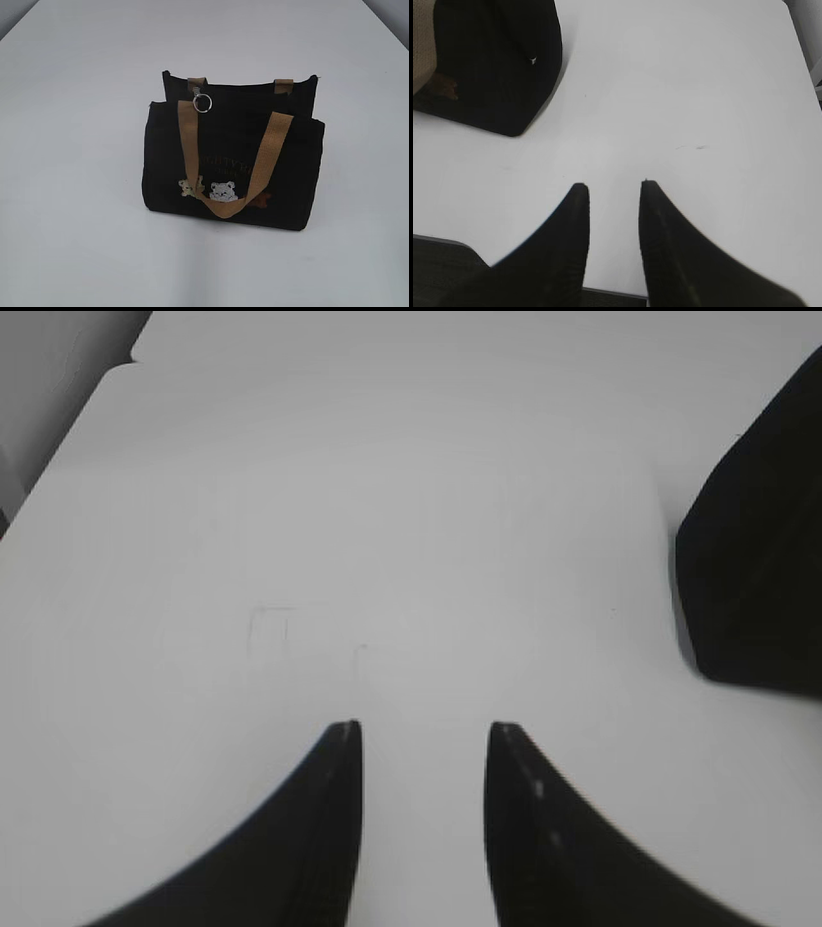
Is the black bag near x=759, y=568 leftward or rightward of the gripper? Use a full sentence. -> The black bag near x=759, y=568 is positioned to the gripper's right.
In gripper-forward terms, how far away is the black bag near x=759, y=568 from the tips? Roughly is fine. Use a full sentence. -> In the gripper's forward direction, the gap from the tips to the black bag near x=759, y=568 measures 195 mm.
